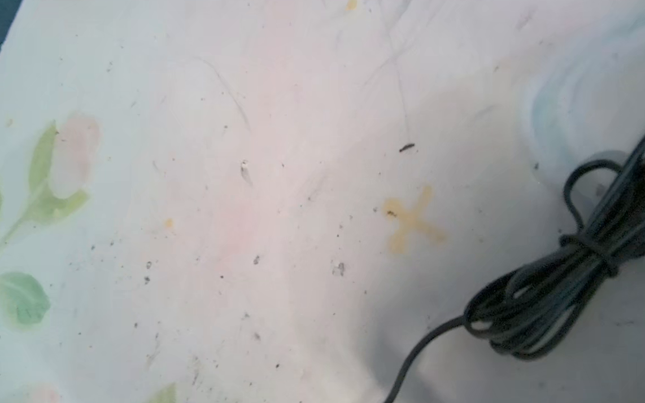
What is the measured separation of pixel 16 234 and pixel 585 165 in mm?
291

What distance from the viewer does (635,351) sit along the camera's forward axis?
0.089m

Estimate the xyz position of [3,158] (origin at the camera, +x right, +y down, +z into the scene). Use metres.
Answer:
(-0.191, -0.022, 0.268)

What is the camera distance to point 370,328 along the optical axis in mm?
128

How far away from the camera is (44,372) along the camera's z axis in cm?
21.3

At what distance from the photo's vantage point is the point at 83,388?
197 mm

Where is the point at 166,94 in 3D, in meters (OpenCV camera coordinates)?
(-0.072, -0.046, 0.203)

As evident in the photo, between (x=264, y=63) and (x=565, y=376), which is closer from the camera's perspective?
(x=565, y=376)

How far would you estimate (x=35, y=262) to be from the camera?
0.234 m

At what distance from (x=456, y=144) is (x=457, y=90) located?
0.058 ft

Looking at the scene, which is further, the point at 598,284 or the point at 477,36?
the point at 477,36

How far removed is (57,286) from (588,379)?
24.7 cm

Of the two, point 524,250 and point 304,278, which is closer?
point 524,250

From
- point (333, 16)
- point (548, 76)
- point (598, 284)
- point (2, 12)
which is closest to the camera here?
point (598, 284)

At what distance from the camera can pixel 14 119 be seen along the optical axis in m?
0.268

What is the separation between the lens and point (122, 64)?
0.224 meters

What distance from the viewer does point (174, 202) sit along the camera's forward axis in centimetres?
18.7

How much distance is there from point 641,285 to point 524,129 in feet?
0.176

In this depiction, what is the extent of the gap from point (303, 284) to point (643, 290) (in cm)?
10.8

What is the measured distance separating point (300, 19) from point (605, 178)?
0.128m

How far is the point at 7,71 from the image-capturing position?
0.283 meters

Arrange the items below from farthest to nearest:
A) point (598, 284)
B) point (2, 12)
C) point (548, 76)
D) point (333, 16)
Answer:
point (2, 12) > point (333, 16) > point (548, 76) > point (598, 284)

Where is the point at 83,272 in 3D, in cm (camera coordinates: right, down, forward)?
(-12.0, 3.6, 21.1)
